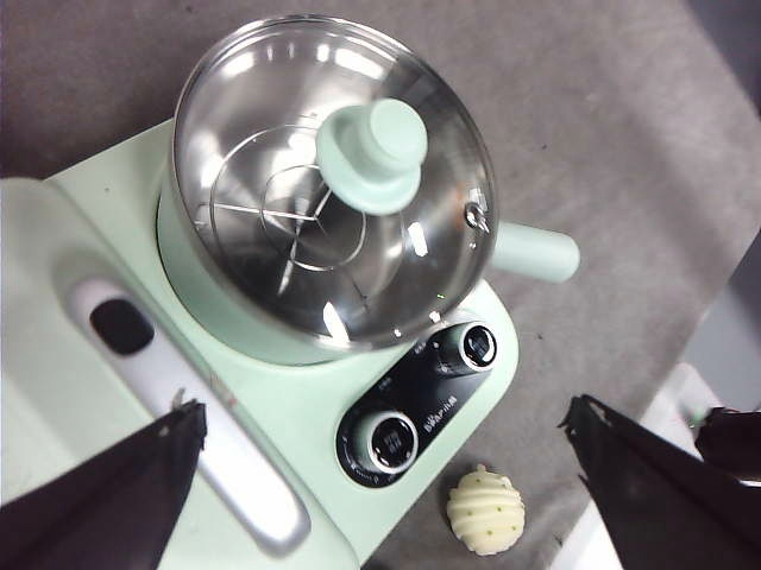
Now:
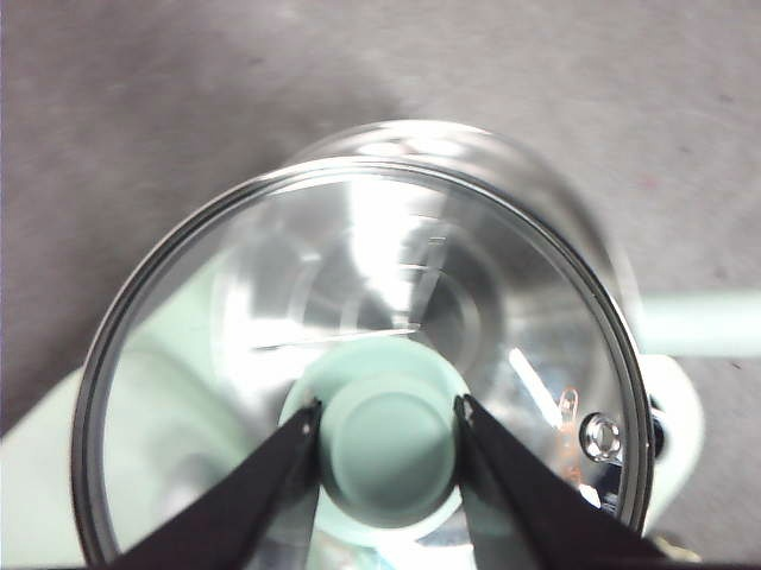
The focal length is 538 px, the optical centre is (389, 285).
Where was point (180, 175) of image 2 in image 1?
[98, 78]
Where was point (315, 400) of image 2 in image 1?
moved
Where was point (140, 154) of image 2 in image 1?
[62, 51]
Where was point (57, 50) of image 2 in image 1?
out of view
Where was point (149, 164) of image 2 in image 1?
[69, 61]
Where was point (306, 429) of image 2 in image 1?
on the gripper
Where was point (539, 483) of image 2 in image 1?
on the gripper
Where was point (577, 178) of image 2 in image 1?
hidden
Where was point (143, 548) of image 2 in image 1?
on the gripper
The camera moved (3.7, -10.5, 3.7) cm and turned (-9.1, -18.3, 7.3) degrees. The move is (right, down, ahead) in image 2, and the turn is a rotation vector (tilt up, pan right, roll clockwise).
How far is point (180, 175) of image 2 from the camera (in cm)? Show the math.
Match in image 1: (98, 78)
Lens distortion: small
With the camera's turn undone = (98, 78) rotated by (9.1, 18.3, -7.3) degrees = (254, 32)
Shift in y = 32 − 175 = -143 px
Pixels from centre = 32 − 285 = -253 px
Depth = (focal length × move down − pixels from centre × move ahead) / shift = (538 × (-10.5) − (-253) × 3.7) / (-143) = (-5649 − (-936.1)) / (-143) = -4712.9 / (-143) = 33.0 cm
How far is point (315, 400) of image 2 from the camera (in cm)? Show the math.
Match in image 1: it moved, so can't triangulate
Estimated depth ≈ 11.7 cm
